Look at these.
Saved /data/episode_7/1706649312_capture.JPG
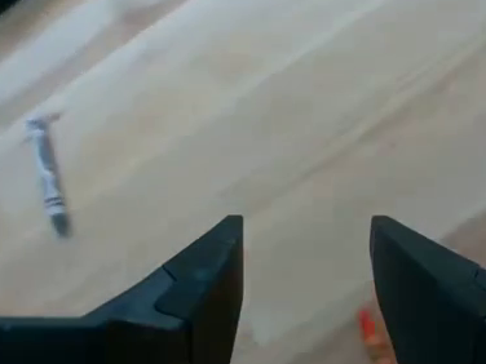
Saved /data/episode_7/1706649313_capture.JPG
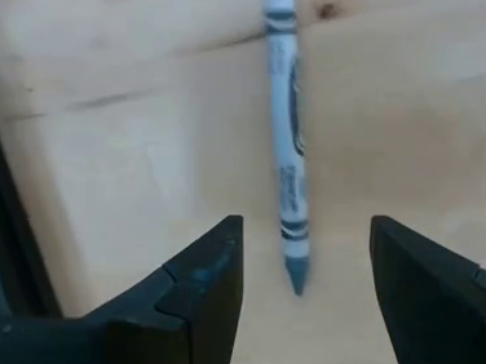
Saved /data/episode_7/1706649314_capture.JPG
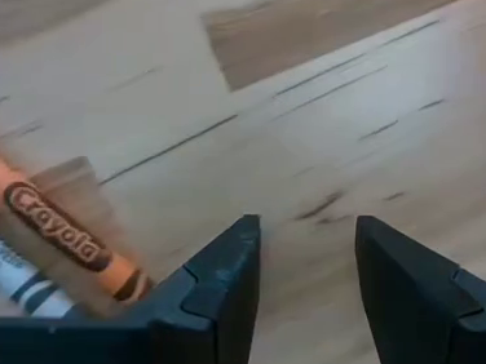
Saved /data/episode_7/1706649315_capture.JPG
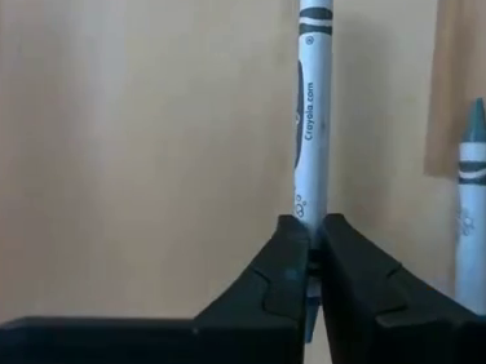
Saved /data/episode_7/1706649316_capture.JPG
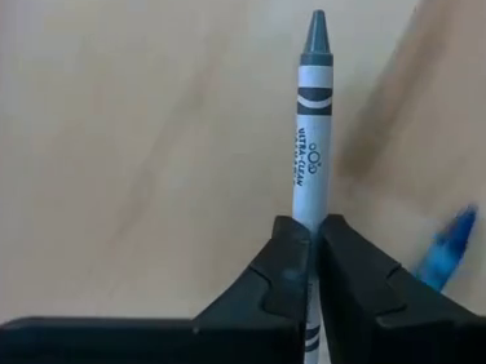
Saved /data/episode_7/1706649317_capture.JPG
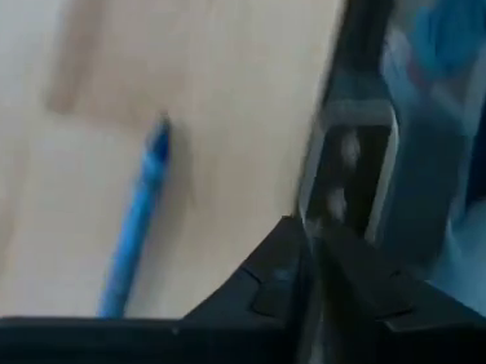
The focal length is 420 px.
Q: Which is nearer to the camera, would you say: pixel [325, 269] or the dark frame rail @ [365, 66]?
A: Pixel [325, 269].
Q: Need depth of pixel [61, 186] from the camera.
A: 14.5 centimeters.
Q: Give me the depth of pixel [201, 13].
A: 15.0 centimeters.
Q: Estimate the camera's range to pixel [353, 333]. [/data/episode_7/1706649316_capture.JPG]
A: 6.8 centimeters.
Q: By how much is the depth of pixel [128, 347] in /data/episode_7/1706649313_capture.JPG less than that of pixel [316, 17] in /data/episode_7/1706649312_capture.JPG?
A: 22.0 centimeters.
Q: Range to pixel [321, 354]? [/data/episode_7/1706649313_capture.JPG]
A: 14.2 centimeters.
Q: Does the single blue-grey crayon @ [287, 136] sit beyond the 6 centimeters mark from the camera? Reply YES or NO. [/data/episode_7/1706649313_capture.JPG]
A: YES.
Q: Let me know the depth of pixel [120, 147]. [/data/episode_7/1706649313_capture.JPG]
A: 13.5 centimeters.
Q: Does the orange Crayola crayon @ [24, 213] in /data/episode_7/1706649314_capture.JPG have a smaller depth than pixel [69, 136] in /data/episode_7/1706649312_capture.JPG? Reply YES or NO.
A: YES.
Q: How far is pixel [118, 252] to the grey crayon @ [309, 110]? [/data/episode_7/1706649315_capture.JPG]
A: 6.5 centimeters.
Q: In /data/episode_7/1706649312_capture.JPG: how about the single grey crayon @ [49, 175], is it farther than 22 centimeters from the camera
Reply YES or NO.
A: YES.
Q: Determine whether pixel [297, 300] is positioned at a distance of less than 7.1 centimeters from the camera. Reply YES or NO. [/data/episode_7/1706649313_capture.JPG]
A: NO.
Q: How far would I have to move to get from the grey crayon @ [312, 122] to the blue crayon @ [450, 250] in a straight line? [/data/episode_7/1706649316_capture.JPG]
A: 5.6 centimeters.
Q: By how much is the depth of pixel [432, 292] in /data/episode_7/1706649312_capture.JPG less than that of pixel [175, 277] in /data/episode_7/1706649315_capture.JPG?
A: 4.7 centimeters.
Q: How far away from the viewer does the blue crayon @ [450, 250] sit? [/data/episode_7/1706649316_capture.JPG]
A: 11.1 centimeters.
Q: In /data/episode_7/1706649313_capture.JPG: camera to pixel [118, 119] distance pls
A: 13.2 centimeters.
